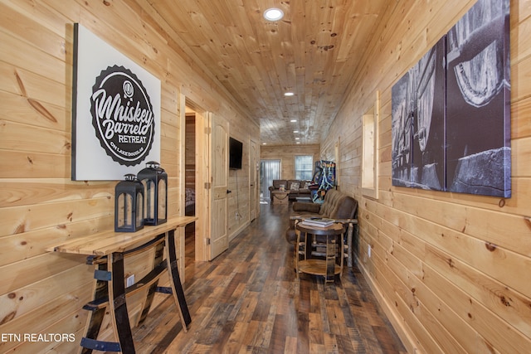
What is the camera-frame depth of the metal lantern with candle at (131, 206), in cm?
161.5
